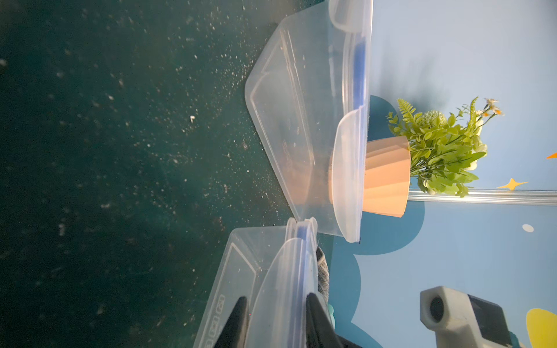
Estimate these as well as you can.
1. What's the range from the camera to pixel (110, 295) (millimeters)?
72 millimeters
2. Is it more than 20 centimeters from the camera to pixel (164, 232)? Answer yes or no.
no
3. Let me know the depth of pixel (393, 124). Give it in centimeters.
58.9 centimeters
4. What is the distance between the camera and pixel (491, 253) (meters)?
0.611 meters
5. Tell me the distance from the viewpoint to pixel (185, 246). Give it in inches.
4.1 inches
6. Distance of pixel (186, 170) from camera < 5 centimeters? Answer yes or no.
no
